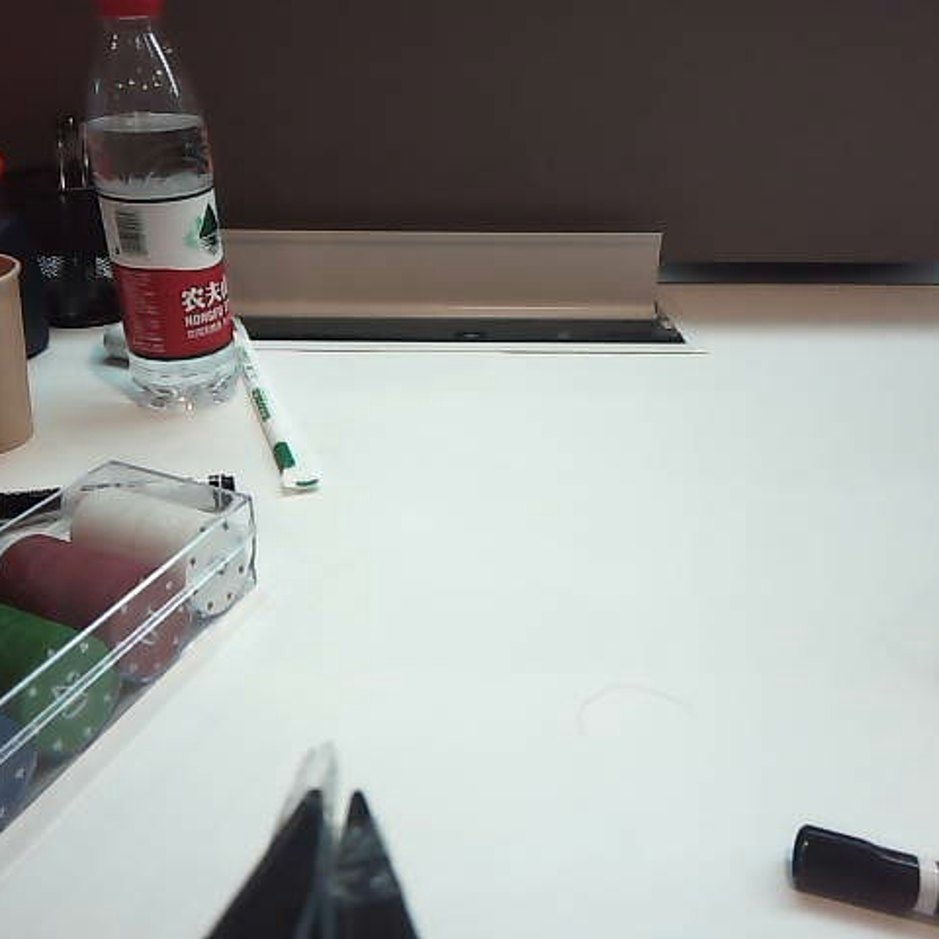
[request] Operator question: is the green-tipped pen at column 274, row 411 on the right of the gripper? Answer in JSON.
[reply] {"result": false}
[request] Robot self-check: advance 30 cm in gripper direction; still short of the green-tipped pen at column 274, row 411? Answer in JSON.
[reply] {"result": true}
